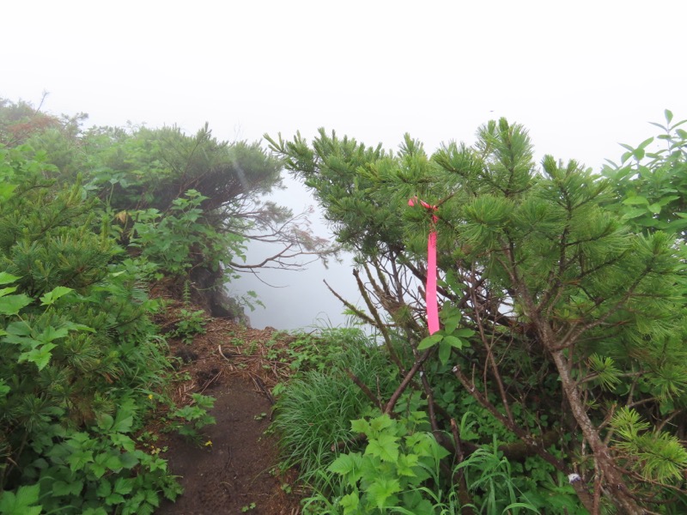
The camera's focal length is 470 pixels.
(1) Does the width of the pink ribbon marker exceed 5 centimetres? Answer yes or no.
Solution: no
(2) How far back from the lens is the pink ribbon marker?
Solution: 125 centimetres
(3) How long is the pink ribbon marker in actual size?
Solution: 36 centimetres
